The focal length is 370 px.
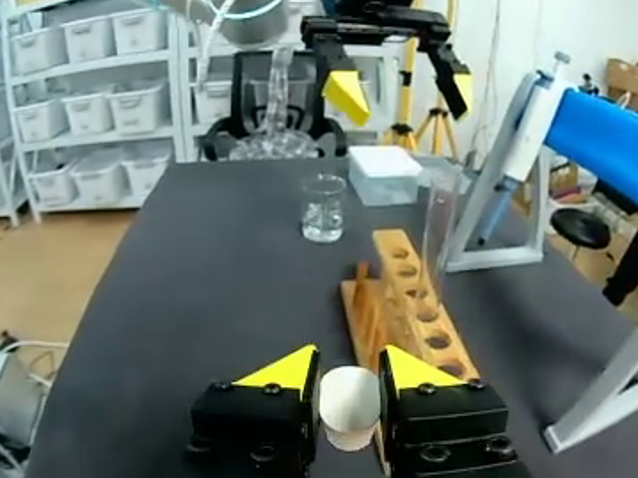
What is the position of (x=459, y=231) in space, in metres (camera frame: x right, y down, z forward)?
(0.183, -0.008, 0.467)

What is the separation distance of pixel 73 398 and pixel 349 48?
1.860m

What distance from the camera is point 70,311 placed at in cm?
139.0

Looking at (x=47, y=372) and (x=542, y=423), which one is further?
(x=47, y=372)

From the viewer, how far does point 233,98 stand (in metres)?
1.565

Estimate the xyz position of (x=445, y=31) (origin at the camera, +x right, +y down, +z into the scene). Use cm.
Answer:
(10.8, -18.2, 27.9)

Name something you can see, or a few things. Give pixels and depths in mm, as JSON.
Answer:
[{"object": "small white rounded stopper", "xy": [349, 409], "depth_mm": 89}]

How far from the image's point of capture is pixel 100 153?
203.6 centimetres

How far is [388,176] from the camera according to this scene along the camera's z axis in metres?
0.618

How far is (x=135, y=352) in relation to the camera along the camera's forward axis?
1.162ft

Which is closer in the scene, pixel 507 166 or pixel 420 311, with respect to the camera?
pixel 420 311

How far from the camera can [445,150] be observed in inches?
99.77

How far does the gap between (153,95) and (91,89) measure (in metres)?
0.630

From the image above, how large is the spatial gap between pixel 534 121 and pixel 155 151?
2114 millimetres

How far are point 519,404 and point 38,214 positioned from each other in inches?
105.53

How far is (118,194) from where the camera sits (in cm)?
198.3

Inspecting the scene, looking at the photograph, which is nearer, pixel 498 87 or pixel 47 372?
pixel 47 372

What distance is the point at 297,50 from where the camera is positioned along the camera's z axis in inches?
61.83
